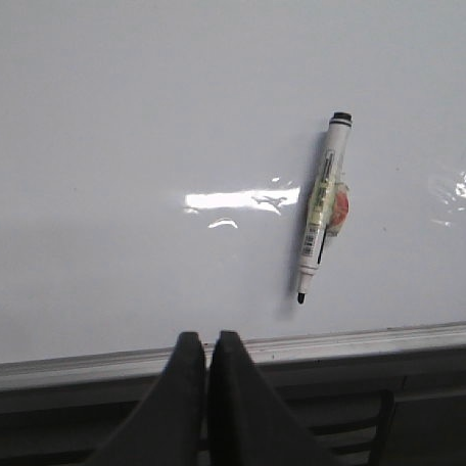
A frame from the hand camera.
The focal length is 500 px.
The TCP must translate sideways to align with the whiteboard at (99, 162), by 7.3 centimeters left.
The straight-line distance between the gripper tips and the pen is 25.1 centimeters.
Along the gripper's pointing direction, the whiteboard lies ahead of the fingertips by 25.2 centimeters.
